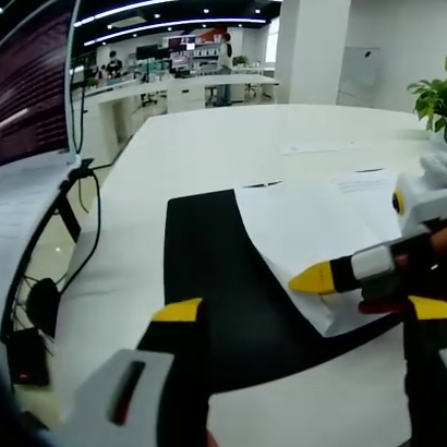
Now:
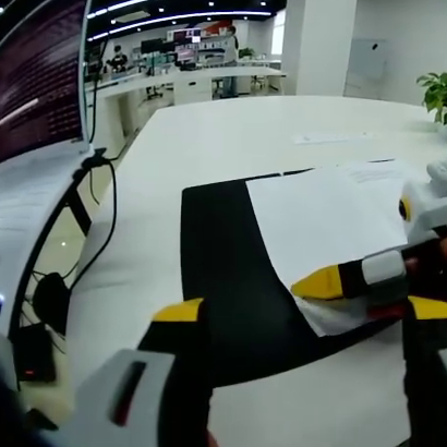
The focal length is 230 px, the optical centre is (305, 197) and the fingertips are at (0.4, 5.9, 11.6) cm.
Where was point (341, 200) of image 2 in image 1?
[328, 210]
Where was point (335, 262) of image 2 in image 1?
[326, 259]
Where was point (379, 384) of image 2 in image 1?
[380, 387]
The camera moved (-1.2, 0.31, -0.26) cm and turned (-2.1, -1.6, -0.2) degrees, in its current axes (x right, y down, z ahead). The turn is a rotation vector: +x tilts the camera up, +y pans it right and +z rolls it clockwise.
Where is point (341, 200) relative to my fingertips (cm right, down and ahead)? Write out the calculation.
Match in image 1: (328, 210)
Lens distortion: small
With the camera's turn undone = (328, 210) rotated by (2.1, 1.6, 0.2) degrees = (334, 202)
Disparity in x = 334 - 341 = -7 px, too small to triangulate
Depth by eye ≈ 37.4 cm
Right of the camera = (x - centre x) · depth / focal length = (341 - 305) · 37.4 / 230 = 5.9 cm
Down from the camera = (y - centre y) · depth / focal length = (200 - 197) · 37.4 / 230 = 0.5 cm
From the fingertips = (right, down, depth) - fingertips = (5.9, 0.5, 37.4) - (0.4, 5.9, 11.6) = (5.5, -5.4, 25.8) cm
Between the fingers? no
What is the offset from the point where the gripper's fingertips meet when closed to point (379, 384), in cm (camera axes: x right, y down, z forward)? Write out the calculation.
Match in image 1: (380, 387)
Lens distortion: too large to triangulate
Depth by eye ≈ 15.2 cm
Right of the camera ≈ 6.9 cm
Down from the camera ≈ 17.4 cm
From the fingertips = (right, down, depth) - fingertips = (6.9, 17.4, 15.2) - (0.4, 5.9, 11.6) = (6.5, 11.5, 3.6) cm
Between the fingers? no
